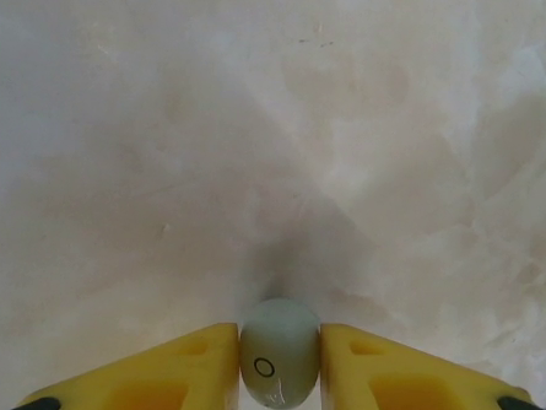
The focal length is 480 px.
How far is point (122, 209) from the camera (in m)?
0.08
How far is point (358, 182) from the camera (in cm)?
9.5
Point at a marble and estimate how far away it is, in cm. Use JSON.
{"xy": [187, 92], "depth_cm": 7.3}
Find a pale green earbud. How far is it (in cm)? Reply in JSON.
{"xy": [280, 334], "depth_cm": 8.5}
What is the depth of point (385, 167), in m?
0.10
